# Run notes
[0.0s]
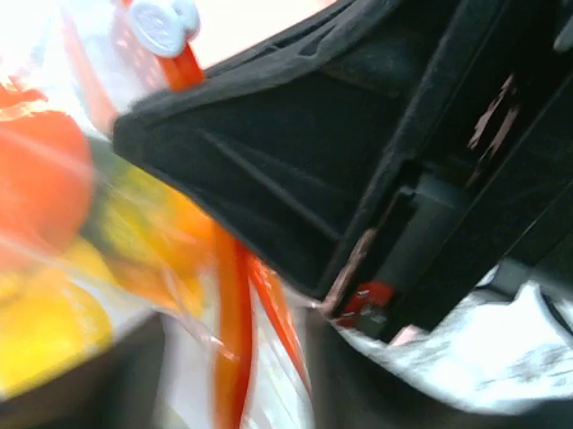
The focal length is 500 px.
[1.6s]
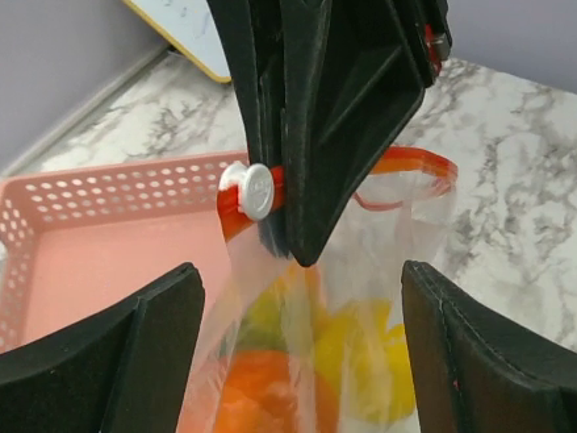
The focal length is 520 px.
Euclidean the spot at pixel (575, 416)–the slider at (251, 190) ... 10.4cm
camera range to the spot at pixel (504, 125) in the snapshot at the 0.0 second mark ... 8.4cm
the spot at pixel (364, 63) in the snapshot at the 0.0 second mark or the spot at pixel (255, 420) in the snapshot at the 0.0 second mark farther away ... The spot at pixel (255, 420) in the snapshot at the 0.0 second mark
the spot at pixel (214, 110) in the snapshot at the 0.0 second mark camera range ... 12.7cm
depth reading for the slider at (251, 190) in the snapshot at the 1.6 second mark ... 14.2cm
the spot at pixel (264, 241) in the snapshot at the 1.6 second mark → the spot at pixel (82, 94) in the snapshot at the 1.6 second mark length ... 66.0cm
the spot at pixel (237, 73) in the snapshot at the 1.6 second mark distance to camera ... 16.7cm
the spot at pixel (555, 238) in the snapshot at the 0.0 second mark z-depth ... 9.7cm
